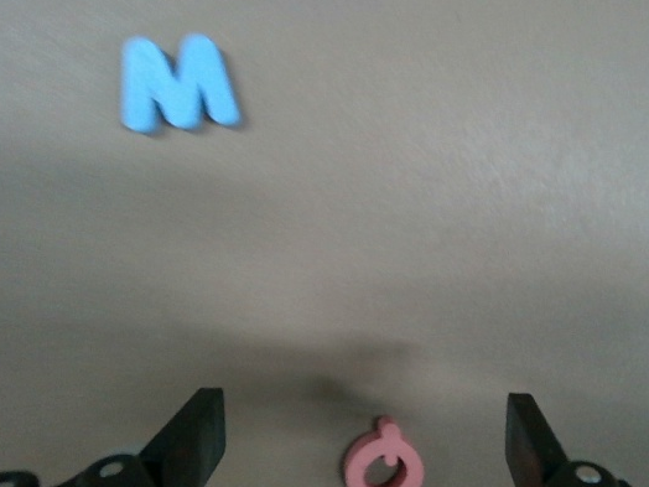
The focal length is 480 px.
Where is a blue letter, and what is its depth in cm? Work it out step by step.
Position in the image: (201, 81)
Opposite edges: (122, 86), (228, 81)
Size in pixels = √((228 - 122)² + (86 - 81)²) = 106 px
True size ≈ 3.6 cm
Distance from the camera = focal length × true size / size in pixels = 480 × 3.6 / 106 = 16.3 cm
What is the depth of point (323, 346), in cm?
19.4
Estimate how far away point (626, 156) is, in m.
0.209
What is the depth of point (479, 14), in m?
0.192
